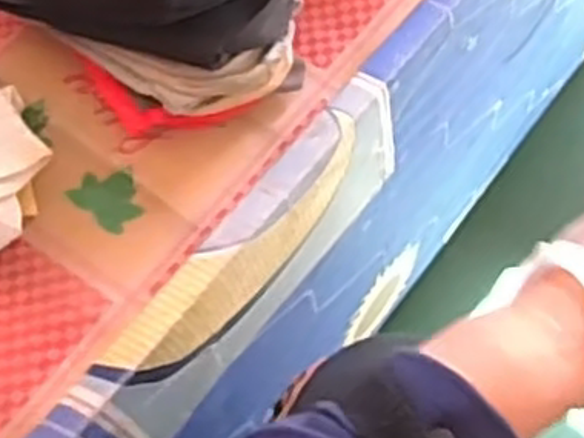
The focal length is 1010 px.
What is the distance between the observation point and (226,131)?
55.7 centimetres

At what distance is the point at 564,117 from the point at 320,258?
501 millimetres

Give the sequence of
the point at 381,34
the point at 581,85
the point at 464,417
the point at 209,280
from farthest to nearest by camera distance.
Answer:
1. the point at 581,85
2. the point at 381,34
3. the point at 209,280
4. the point at 464,417

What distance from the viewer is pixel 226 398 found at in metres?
0.617

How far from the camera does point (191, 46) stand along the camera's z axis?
504mm

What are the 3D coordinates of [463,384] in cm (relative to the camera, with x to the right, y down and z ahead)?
(6.3, 6.1, 37.4)

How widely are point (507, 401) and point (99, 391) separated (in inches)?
8.12

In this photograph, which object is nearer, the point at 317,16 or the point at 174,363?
the point at 174,363

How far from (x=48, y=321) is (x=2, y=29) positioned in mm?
182

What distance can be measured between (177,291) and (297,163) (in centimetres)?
9.2

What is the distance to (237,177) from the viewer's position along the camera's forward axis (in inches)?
21.38

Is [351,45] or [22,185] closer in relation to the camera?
[22,185]

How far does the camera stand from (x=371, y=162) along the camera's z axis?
0.610 m

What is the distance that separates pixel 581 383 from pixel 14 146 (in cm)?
30.3

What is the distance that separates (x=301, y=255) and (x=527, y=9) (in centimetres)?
26.1

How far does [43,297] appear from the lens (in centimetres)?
52.3

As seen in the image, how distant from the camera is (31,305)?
0.521 m

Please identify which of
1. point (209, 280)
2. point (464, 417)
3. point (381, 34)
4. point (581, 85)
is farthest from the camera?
point (581, 85)

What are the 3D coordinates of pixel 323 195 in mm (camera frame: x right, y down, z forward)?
(18, -13, 567)

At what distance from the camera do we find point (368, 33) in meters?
0.581

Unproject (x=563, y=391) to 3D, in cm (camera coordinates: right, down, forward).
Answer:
(10.2, 6.5, 38.0)

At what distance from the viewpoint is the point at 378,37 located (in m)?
0.577

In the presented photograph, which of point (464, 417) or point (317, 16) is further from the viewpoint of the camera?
point (317, 16)
